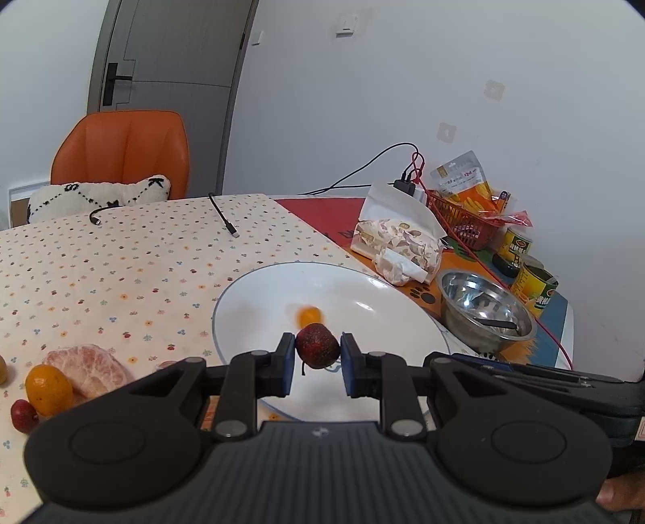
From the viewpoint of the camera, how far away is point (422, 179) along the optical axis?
0.856 metres

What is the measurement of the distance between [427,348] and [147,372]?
9.76 inches

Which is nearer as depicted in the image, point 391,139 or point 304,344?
point 304,344

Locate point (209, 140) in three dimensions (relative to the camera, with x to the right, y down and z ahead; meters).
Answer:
(-0.677, -0.791, 1.641)

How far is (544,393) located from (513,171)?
0.755 meters

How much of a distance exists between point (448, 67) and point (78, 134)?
116.3 cm

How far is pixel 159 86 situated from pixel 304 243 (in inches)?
58.97

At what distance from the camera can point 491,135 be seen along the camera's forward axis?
2.183 ft

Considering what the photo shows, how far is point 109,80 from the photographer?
1023 millimetres

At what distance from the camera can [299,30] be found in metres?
1.093

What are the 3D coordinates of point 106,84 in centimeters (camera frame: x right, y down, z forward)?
(-110.0, -95.2, 102.7)

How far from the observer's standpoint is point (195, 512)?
0.034 m

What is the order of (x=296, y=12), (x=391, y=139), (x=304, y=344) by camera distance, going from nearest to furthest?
1. (x=304, y=344)
2. (x=391, y=139)
3. (x=296, y=12)

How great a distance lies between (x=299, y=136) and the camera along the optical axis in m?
1.236

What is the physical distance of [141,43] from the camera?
1020mm

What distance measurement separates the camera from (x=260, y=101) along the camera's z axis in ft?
4.573

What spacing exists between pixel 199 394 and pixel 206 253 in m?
0.325

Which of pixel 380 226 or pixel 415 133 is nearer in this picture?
pixel 380 226

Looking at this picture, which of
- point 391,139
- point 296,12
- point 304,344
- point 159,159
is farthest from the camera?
point 296,12

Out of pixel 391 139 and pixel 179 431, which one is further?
pixel 391 139

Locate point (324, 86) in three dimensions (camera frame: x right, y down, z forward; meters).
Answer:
(0.018, -0.750, 1.066)

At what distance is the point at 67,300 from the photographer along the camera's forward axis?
233 mm

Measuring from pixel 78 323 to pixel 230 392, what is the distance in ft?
0.819
